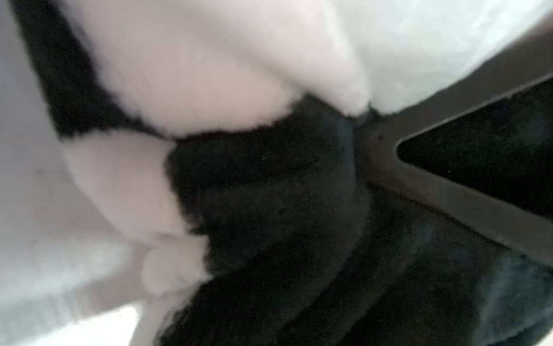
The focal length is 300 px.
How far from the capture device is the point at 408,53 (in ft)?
0.219

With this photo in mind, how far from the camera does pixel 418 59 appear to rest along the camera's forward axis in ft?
0.222

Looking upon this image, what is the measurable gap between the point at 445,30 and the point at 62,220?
113 mm

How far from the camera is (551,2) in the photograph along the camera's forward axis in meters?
0.058

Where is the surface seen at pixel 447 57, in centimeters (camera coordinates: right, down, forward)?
(3.9, -2.5, 6.6)

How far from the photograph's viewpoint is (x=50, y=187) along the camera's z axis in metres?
0.097

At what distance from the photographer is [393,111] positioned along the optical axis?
0.266ft

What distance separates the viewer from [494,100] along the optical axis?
6.7 centimetres

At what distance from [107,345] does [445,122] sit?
0.129 m

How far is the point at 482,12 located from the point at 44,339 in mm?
148

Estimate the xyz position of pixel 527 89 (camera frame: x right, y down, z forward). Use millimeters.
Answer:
(61, -19, 67)

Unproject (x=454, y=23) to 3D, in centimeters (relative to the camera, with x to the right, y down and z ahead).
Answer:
(3.7, -2.9, 6.0)

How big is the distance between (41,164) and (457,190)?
112 mm

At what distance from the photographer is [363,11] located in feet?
0.196

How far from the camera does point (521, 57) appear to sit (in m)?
0.062

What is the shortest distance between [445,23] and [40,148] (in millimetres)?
106

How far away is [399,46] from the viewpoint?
65 millimetres
